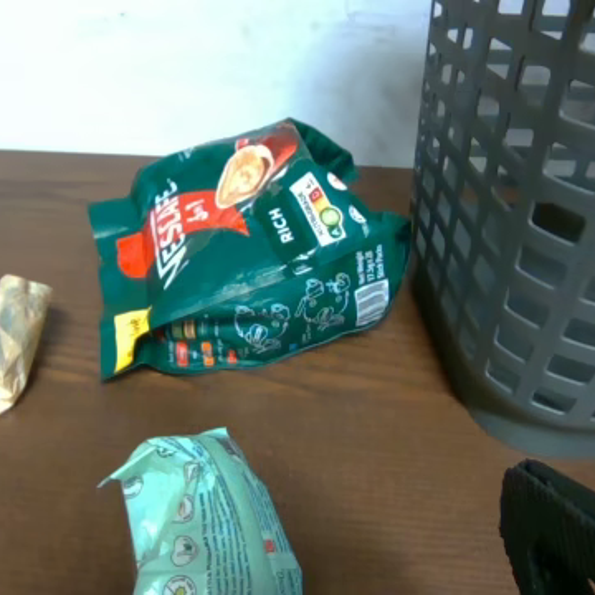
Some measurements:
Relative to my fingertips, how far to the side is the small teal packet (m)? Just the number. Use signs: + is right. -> -0.010
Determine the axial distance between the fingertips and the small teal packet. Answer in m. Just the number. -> 0.069
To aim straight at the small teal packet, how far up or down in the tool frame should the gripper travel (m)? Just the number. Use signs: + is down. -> 0.101
